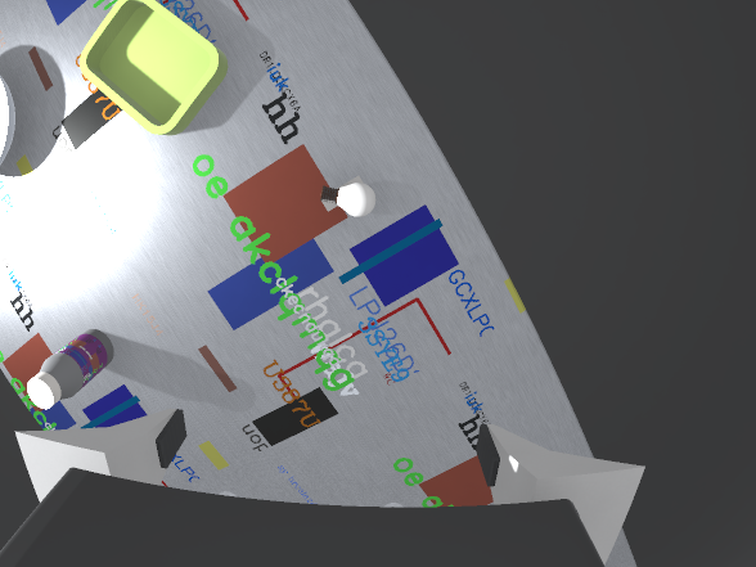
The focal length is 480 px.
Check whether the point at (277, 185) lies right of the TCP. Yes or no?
no
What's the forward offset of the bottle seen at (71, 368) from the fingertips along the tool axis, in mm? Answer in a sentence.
Moving straight along its axis, the tool tip reaches the level of the bottle seen at (71, 368) after 206 mm.
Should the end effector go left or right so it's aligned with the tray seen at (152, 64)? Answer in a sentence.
Relative to my fingers, the tray seen at (152, 64) is on my left.
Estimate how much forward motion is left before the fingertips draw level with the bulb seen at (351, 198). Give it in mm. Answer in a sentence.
The axial distance from the jaws to the bulb seen at (351, 198) is 259 mm.
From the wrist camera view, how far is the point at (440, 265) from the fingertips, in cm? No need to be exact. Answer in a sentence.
Measured from the fingertips, the point at (440, 265) is 30 cm away.
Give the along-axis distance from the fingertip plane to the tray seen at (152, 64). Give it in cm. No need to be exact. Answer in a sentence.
Ignoring sideways offset, the tray seen at (152, 64) is ahead of the fingertips along the tool axis by 28 cm.
